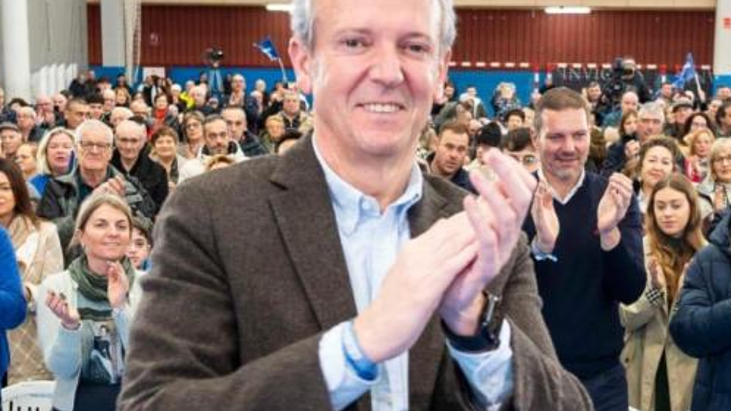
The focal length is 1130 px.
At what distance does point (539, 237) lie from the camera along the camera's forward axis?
127 inches

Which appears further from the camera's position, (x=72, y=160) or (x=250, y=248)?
(x=72, y=160)

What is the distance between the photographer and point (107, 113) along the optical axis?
11.7 m

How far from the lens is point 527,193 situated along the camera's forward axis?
114 cm

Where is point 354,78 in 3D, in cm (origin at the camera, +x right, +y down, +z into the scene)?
(-1, -14, 127)

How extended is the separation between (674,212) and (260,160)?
3551mm

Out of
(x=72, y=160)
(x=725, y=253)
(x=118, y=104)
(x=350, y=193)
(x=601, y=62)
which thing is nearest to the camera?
(x=350, y=193)

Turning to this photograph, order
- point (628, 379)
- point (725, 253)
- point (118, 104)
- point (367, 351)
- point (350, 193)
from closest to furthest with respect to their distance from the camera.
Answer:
point (367, 351) → point (350, 193) → point (725, 253) → point (628, 379) → point (118, 104)

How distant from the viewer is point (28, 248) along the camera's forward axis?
477 centimetres

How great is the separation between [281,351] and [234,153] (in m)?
6.90

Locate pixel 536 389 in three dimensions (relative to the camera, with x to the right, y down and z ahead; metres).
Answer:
(0.18, 0.20, 1.22)

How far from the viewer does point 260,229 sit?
4.12ft

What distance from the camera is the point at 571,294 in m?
3.58

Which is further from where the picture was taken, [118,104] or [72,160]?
[118,104]

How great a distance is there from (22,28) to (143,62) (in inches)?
231

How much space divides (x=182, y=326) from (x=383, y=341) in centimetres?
24

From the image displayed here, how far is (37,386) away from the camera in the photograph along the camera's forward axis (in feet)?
13.7

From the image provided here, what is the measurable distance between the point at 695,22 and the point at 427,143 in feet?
55.3

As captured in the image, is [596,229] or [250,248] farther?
[596,229]

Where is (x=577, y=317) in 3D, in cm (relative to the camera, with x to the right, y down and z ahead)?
(67, 35, 357)

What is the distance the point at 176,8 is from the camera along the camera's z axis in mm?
22872

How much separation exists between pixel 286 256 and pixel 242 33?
72.5 ft

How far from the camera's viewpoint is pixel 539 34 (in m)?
23.1
